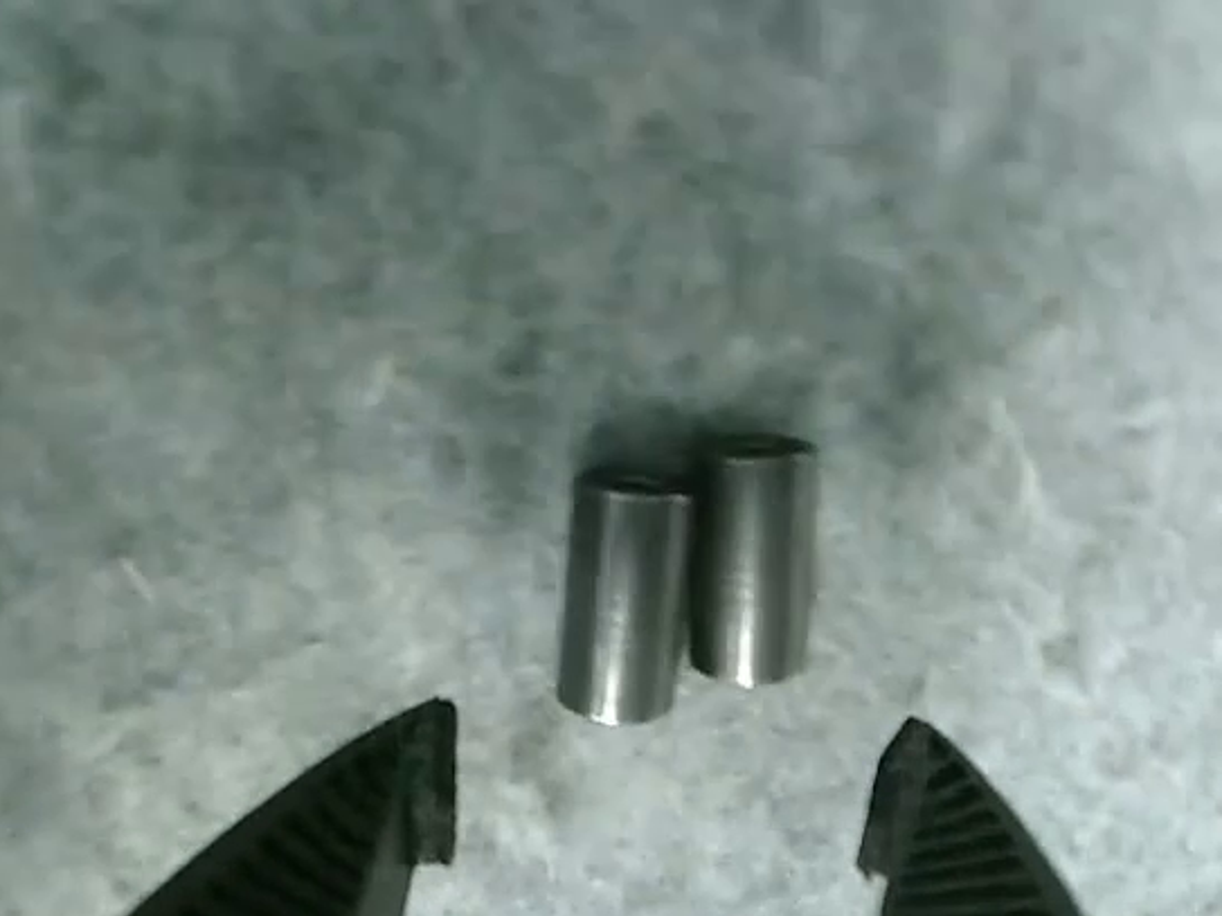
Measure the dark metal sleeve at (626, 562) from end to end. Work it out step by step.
Real size ≈ 3.6 cm
Endpoints: (615, 724), (633, 475)
Size in pixels = sqrt((633 - 615)^2 + (724 - 475)^2) = 250 px
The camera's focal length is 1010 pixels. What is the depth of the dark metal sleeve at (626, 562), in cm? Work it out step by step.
Distance from the camera = focal length * real size / size in pixels = 1010 * 3.6 / 250 = 14.5 cm
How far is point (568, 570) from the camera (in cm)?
14.8
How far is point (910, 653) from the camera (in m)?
0.17
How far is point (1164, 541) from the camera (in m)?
0.18
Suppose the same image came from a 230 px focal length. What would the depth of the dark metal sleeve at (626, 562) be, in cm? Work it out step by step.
Distance from the camera = focal length * real size / size in pixels = 230 * 3.6 / 250 = 3.3 cm
